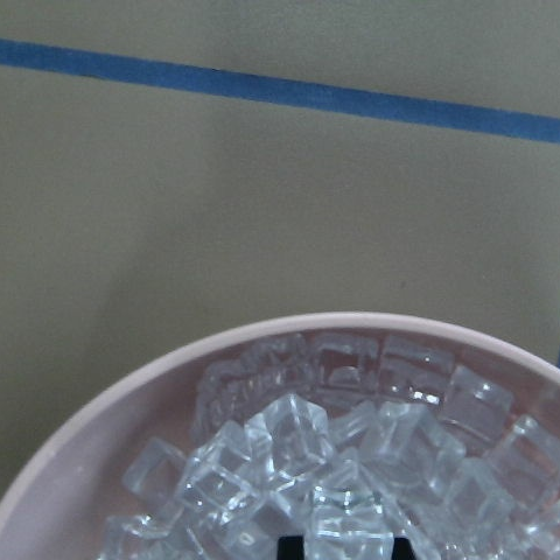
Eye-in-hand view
the ice @ (476, 405) width:
0.02 meters
the ice @ (476, 405) z distance from camera:
0.17 meters
